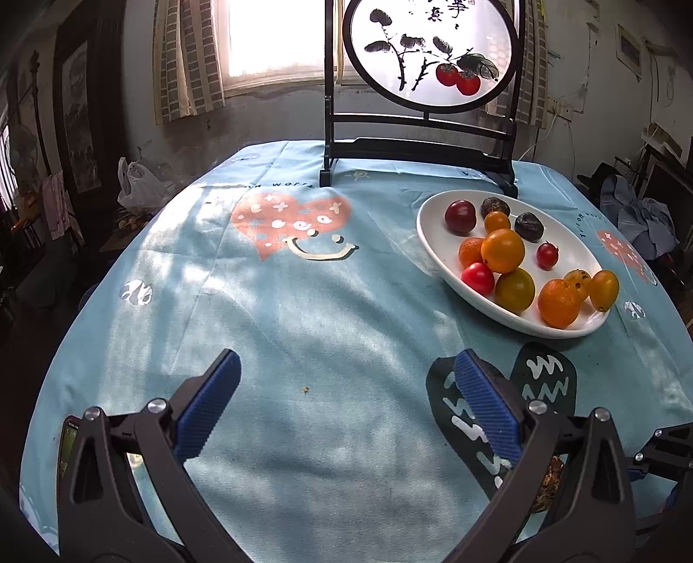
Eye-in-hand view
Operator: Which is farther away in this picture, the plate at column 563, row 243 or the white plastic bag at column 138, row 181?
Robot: The white plastic bag.
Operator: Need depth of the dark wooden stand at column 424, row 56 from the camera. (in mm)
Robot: 322 millimetres.
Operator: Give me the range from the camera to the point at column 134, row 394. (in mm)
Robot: 149 millimetres.
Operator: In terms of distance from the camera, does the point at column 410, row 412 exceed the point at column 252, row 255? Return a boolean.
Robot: False
